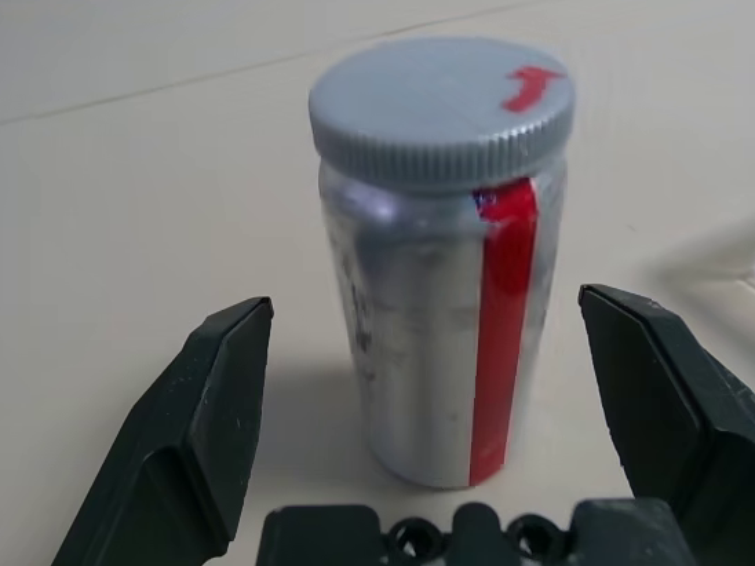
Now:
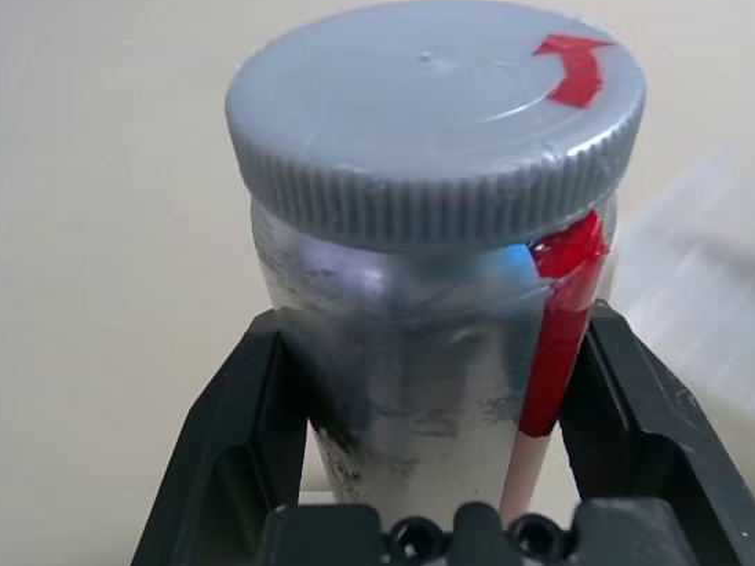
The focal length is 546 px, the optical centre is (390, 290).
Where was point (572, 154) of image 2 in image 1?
moved
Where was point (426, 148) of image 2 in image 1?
moved
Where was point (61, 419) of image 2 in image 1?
[246, 256]
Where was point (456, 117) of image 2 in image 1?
moved
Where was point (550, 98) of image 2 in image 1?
moved
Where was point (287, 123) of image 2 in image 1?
moved
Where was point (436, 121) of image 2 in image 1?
moved
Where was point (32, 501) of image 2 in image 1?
[217, 306]
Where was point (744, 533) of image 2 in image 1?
on the gripper
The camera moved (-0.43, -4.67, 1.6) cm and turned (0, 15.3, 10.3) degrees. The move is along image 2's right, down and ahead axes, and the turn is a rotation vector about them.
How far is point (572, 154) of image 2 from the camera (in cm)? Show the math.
Match in image 1: it moved, so can't triangulate
Depth ≈ 6.0 cm
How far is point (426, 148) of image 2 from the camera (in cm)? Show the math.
Match in image 1: it moved, so can't triangulate
Depth ≈ 6.1 cm
